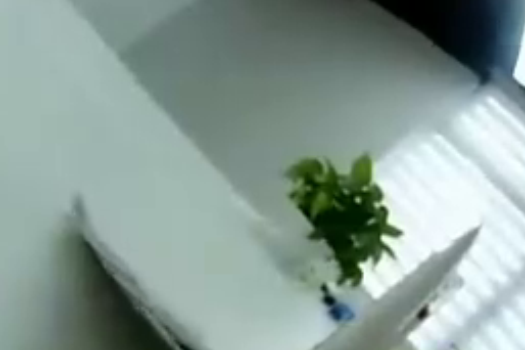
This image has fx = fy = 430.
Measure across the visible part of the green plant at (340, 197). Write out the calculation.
Physical size ≈ 34.8 cm
Edges: (319, 157), (374, 262)
Size in the image = sqrt((374 - 319)^2 + (262 - 157)^2) = 119 px
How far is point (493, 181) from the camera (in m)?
2.55
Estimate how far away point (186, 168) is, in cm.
76.2
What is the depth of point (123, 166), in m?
0.38
